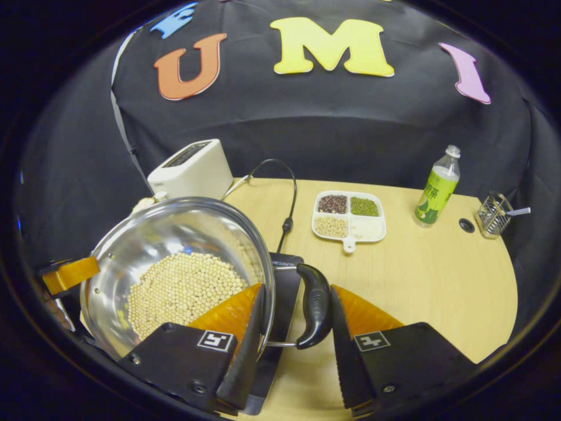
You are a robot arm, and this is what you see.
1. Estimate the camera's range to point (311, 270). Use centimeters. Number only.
13.8
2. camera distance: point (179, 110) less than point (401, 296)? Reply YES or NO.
NO
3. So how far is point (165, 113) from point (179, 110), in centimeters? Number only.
6.8
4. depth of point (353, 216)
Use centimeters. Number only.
39.0
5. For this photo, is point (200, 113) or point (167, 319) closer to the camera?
point (167, 319)
